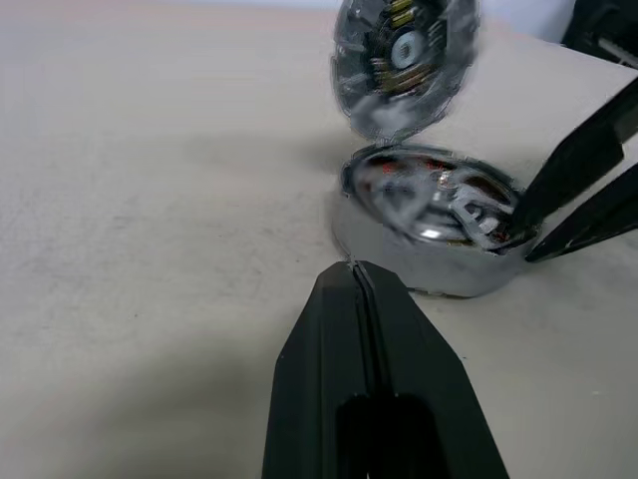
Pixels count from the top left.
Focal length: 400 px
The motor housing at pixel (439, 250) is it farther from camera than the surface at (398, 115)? No.
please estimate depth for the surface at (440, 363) I'd say 0.064 meters.
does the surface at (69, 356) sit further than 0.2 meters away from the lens No.
